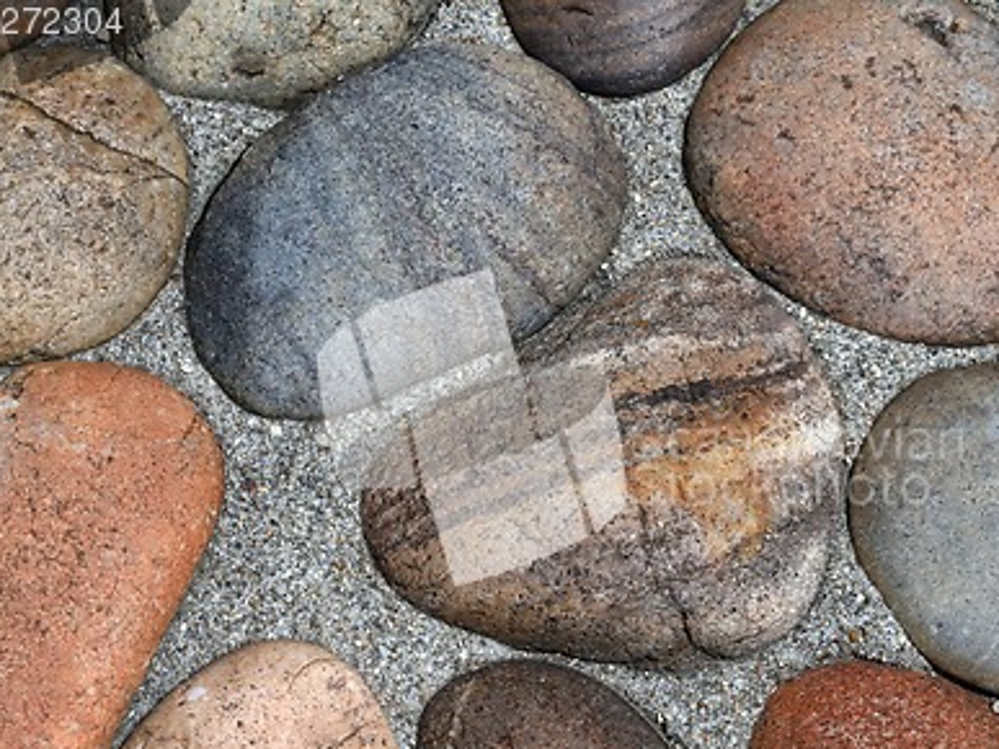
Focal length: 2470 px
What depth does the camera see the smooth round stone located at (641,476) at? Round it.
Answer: roughly 0.60 meters
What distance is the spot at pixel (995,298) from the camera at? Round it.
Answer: roughly 0.63 meters
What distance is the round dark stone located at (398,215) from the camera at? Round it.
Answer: roughly 0.61 meters
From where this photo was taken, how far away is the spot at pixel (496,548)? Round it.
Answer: roughly 0.61 meters
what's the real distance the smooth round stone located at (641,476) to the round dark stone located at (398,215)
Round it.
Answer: roughly 0.09 meters
